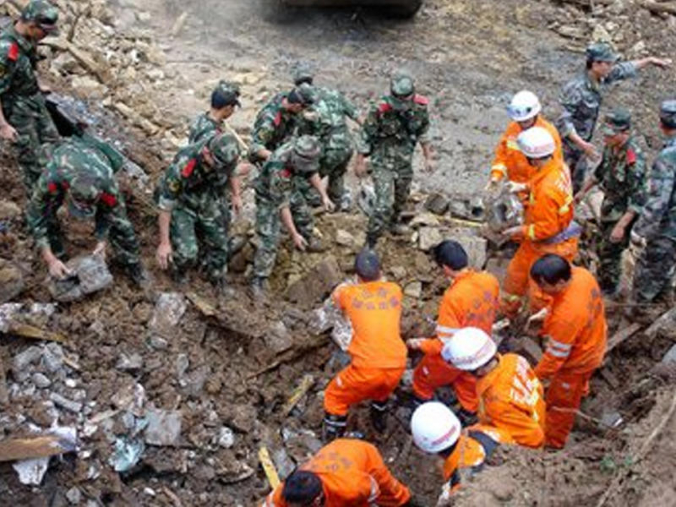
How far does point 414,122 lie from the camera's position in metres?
8.41

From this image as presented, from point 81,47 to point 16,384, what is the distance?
610 centimetres

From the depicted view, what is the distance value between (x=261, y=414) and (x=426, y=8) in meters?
8.94

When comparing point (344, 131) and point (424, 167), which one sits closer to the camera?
point (344, 131)

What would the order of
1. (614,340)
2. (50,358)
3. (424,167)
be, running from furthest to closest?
1. (424,167)
2. (614,340)
3. (50,358)

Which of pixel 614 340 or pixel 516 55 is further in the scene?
pixel 516 55

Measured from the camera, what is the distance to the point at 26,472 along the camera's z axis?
19.0ft

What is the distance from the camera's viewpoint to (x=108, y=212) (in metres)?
6.73

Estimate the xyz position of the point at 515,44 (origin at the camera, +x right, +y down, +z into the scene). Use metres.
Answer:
(2.66, -3.14, 13.27)

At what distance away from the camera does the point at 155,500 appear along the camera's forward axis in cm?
615

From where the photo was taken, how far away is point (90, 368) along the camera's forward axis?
6.53 metres

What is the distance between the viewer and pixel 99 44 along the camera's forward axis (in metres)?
11.6

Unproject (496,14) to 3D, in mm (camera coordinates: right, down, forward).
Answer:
(2490, -3760, 13938)

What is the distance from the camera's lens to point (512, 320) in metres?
7.74

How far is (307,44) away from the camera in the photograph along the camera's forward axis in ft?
42.5

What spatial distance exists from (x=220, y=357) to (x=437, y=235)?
2.76 m

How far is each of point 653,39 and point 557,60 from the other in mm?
1678

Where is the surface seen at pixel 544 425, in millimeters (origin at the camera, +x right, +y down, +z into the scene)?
(1535, 1281, 6570)

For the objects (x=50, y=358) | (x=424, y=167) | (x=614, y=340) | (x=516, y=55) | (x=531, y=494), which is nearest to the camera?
(x=531, y=494)

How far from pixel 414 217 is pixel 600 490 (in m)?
4.77

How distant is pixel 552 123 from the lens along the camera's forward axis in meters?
11.2

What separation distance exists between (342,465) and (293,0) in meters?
9.05
